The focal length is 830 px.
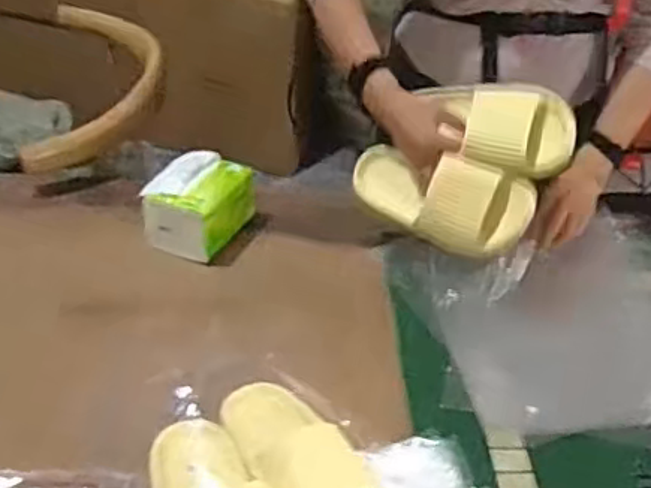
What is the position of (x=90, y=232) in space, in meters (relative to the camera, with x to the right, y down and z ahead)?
(-0.312, -0.014, 1.161)

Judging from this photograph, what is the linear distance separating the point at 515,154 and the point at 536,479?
1.272ft

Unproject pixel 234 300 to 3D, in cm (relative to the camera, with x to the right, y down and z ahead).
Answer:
(-11.3, 7.1, 106.5)

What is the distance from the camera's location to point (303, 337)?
3.393ft

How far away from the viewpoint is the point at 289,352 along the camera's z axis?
3.299ft

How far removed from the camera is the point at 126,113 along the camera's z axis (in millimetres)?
1326

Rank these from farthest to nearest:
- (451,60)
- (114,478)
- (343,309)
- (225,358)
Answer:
(451,60), (343,309), (225,358), (114,478)

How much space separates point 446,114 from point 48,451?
58.8 centimetres

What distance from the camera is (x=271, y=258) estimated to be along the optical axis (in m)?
1.154

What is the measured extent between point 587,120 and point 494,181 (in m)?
0.269

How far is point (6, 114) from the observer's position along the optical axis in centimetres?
150.4

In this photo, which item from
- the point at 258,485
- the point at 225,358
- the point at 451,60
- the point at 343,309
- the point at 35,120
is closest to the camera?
the point at 258,485

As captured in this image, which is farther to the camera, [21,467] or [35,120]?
[35,120]

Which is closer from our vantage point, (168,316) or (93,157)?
(168,316)

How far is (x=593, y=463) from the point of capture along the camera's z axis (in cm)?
86.8

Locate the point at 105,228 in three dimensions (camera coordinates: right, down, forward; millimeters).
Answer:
(-296, -21, 1177)

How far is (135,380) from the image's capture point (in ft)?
3.044

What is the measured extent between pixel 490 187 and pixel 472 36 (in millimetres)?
286

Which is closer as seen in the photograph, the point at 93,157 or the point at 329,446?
the point at 329,446

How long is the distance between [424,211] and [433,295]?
107 mm

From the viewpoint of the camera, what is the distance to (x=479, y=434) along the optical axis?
896 millimetres

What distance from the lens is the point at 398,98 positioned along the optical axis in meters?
1.047

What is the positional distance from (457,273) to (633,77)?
377 millimetres
